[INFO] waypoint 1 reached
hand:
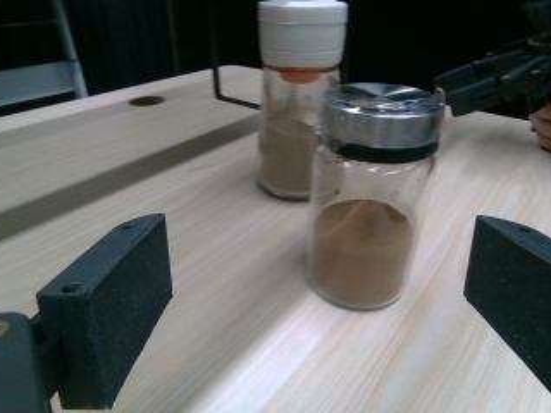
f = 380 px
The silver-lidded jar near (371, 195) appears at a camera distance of 6.9in.
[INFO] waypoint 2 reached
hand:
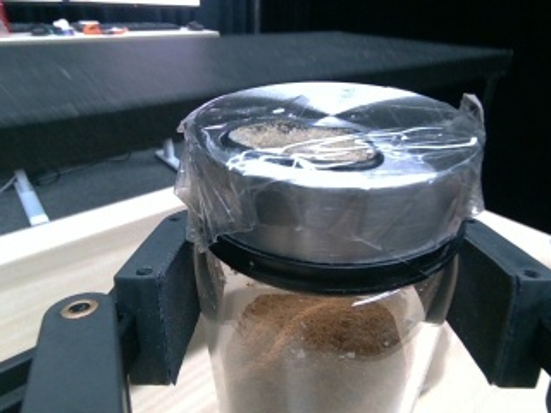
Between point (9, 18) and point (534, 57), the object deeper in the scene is point (9, 18).
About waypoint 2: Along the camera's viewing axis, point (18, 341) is 11.7in out.
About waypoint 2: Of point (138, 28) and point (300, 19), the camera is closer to point (300, 19).
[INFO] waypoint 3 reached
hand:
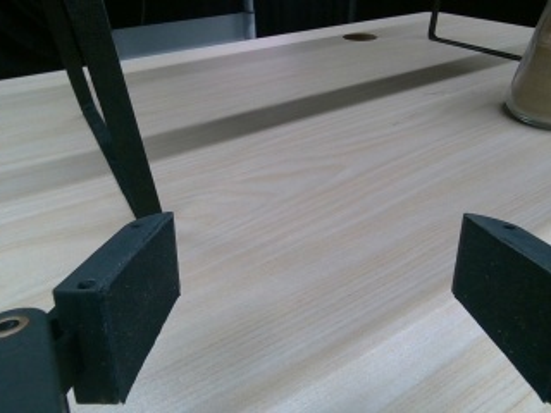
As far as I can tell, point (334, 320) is 6.7in from the camera.
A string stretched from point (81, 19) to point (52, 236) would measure 5.2in.
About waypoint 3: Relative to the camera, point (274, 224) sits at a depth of 8.9in.
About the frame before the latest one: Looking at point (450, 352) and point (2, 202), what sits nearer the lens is point (450, 352).
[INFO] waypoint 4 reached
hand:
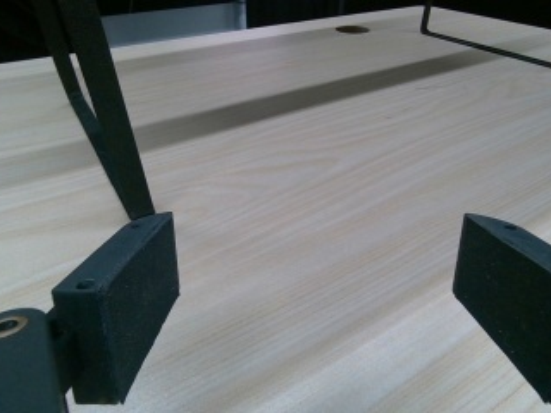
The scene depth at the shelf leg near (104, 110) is 6.6in.
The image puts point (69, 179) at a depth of 10.2in.
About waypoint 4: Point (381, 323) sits 6.5in from the camera.
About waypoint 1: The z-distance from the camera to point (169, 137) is 16.6in.
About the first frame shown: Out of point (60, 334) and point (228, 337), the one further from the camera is point (228, 337).
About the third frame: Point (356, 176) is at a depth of 10.5in.
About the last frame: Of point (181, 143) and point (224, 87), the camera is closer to point (181, 143).
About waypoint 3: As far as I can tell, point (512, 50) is 20.6in from the camera.
